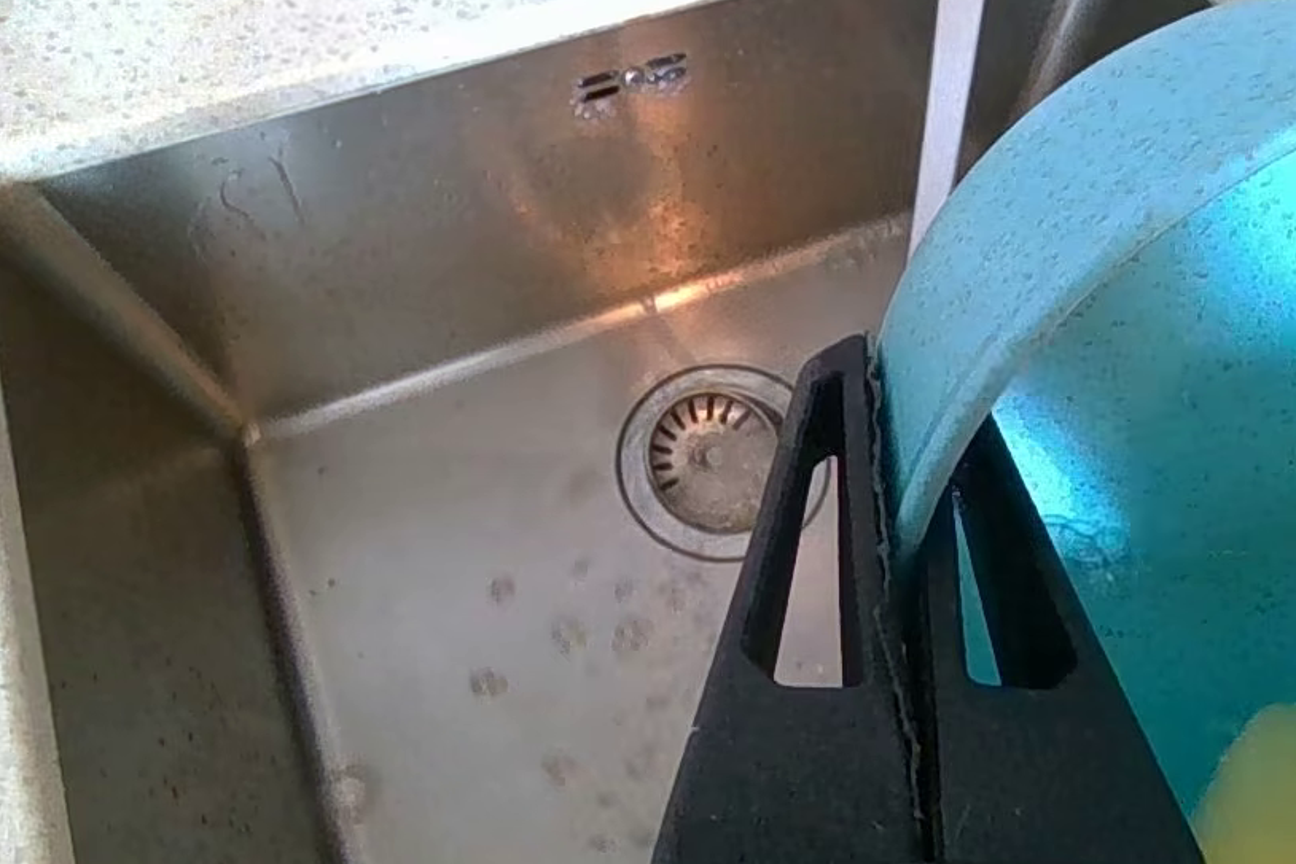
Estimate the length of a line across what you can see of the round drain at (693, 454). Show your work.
Actual size ~ 10.9 cm
Opposite edges: (667, 545), (720, 367)
Size in pixels = sqrt((720 - 667)**2 + (545 - 367)**2) = 186 px
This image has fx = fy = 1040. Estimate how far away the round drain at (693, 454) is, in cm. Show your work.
Distance from the camera = focal length * actual size / size in pixels = 1040 * 10.9 / 186 = 60.9 cm
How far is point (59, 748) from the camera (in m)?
0.299
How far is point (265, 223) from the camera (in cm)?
44.4
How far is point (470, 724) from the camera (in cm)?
50.4
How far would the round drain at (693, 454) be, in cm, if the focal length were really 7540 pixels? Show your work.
Distance from the camera = focal length * actual size / size in pixels = 7540 * 10.9 / 186 = 441.9 cm
